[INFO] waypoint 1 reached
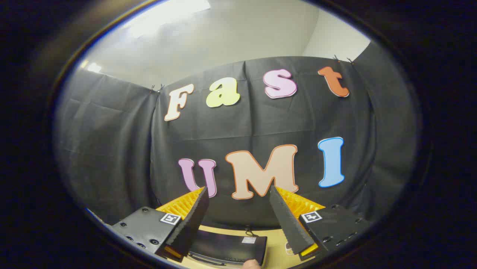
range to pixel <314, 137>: 556 millimetres
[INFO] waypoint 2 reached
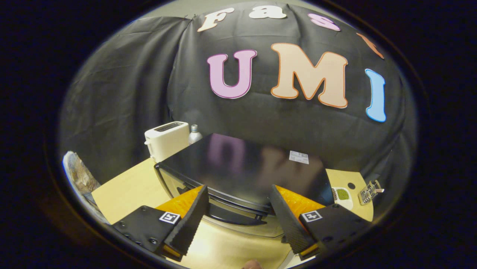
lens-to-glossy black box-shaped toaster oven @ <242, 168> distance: 218 millimetres
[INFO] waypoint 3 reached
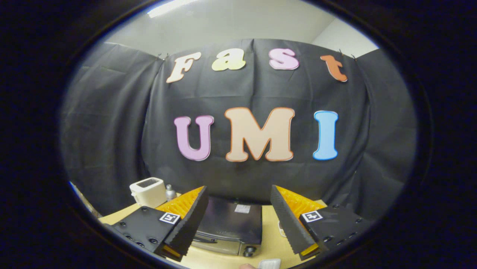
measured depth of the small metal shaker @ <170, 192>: 465 millimetres
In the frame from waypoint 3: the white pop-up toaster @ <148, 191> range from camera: 420 millimetres
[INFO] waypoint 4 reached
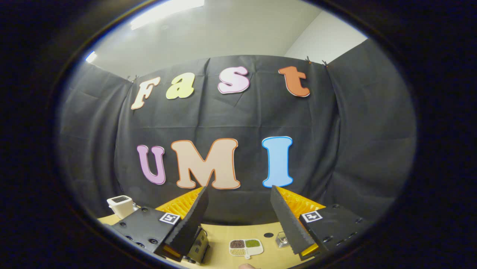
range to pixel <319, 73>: 648 millimetres
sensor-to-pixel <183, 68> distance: 720 millimetres
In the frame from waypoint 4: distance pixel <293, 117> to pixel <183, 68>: 902 millimetres
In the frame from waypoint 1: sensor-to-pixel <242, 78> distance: 705 millimetres
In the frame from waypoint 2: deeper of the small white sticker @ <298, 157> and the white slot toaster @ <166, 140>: The white slot toaster
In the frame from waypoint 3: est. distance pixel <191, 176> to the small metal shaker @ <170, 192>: 270 millimetres
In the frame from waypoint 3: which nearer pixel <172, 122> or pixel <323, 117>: Pixel <323, 117>
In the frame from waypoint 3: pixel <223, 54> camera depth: 668 millimetres
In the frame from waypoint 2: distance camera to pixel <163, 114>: 711 millimetres
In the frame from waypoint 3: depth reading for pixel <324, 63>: 538 millimetres
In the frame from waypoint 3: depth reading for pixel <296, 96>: 593 millimetres
